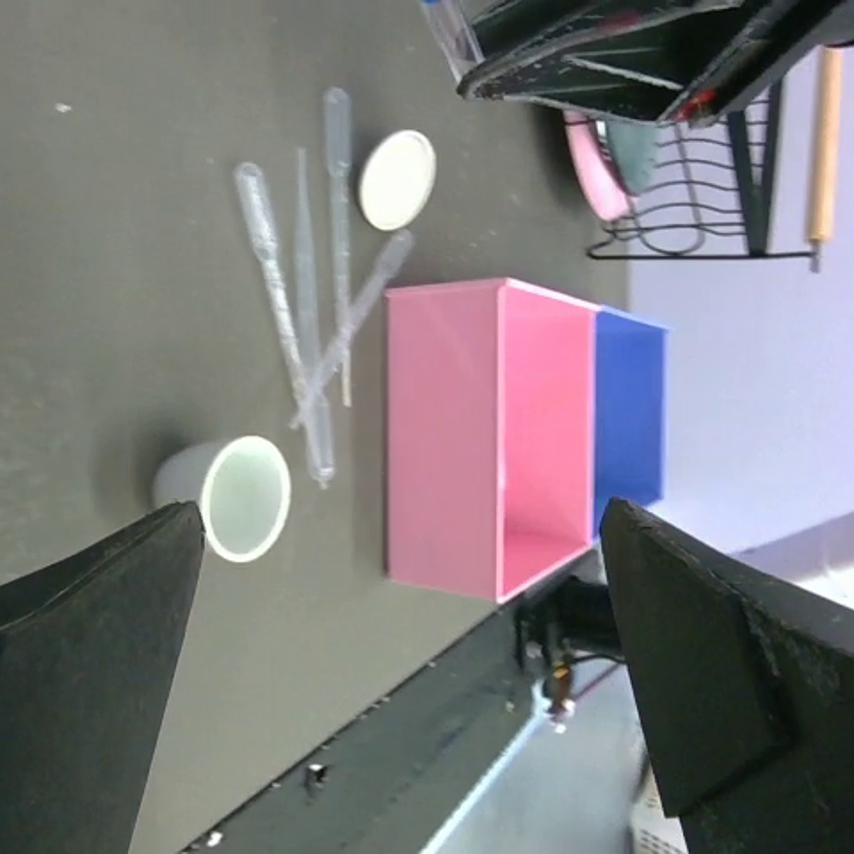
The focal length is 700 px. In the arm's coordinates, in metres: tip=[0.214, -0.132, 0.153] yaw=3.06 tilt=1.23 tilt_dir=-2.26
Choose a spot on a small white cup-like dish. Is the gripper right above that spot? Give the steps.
Small white cup-like dish: at (235, 479)
Where the gripper would land: (37, 491)
Error right in the image ≈ 0.069 m
Error up in the image ≈ 0.002 m
Image right, in the arm's axes = (cos(yaw), sin(yaw)) = (cos(3.06), sin(3.06)) = (-0.997, 0.082)
Image up, in the arm's axes = (-sin(yaw), cos(yaw)) = (-0.082, -0.997)
Move = error right · image right + error up · image up = 0.069 · (-0.997, 0.082) + 0.002 · (-0.082, -0.997) = (-0.069, 0.004) m
Goal = tip + move = (0.214, -0.132) + (-0.069, 0.004) = (0.145, -0.128) m
Distance to move = √((-0.069)² + 0.004²) = 0.069 m
Lined up (within 0.02 m)? 0.069 ≥ 0.02, so no
